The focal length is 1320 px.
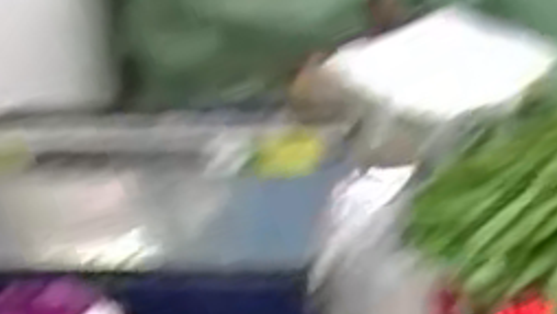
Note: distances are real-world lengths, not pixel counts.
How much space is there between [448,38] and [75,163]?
0.945 meters

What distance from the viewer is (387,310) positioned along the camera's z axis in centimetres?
113.6

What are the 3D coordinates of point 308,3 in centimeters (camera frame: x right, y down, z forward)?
(5.8, -29.7, 257.3)

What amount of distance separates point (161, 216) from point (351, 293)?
0.188 metres

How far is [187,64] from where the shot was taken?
106.19 inches

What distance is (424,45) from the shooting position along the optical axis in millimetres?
2083

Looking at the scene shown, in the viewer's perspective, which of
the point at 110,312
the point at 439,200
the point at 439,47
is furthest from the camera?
the point at 439,47

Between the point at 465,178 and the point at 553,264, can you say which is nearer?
the point at 553,264

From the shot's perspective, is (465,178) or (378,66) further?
(378,66)

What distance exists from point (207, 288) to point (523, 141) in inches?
12.13

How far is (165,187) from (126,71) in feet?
5.218

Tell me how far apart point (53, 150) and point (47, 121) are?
2.10 inches

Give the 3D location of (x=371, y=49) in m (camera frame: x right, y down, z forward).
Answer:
(0.149, -0.171, 2.107)

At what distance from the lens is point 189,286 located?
1038 mm

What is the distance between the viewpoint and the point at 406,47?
207.6cm

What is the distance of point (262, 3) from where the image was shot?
8.452ft

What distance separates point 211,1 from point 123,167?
1.409 meters

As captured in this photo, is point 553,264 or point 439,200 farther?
point 439,200

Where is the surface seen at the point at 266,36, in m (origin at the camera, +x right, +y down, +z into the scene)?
(-0.023, -0.238, 2.621)

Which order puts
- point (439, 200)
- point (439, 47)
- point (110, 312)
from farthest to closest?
point (439, 47)
point (439, 200)
point (110, 312)

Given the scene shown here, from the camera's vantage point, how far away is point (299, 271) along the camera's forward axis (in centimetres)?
101.1

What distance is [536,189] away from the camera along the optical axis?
3.438ft

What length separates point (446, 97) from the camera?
1.998 metres
